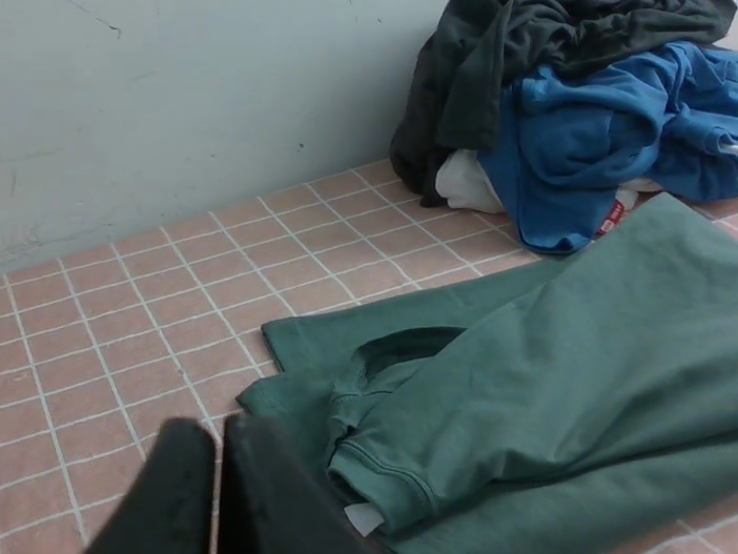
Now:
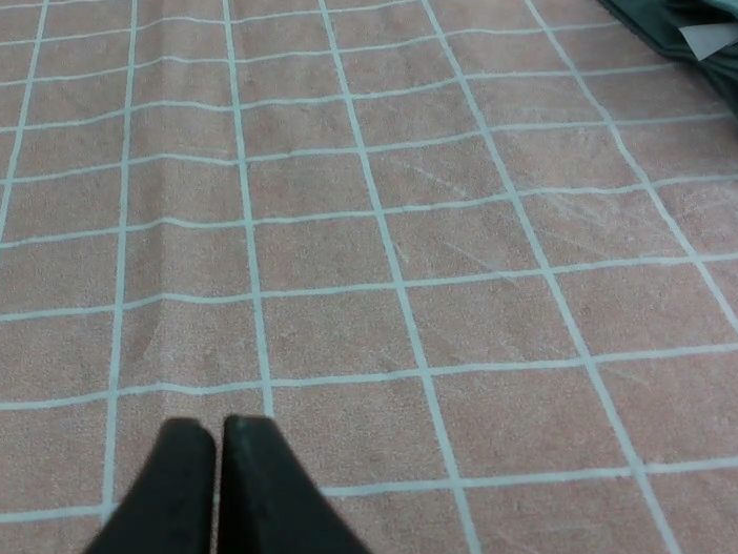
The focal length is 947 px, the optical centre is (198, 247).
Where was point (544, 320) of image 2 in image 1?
out of view
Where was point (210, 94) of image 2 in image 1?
out of view
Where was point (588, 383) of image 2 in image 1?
out of view
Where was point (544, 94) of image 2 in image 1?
out of view
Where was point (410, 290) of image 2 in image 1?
out of view
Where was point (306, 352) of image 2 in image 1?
out of view
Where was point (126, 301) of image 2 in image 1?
out of view
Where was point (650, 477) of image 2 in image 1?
out of view
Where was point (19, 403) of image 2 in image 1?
out of view
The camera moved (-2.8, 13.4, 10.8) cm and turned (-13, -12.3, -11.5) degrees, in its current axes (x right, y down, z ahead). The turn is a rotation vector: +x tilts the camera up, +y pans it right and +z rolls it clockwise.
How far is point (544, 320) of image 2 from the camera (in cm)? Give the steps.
Same point in image 1: out of view, so can't triangulate
Estimated depth ≈ 29.5 cm
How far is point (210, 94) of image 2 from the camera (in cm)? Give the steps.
Same point in image 1: out of view, so can't triangulate
Estimated depth ≈ 41.1 cm
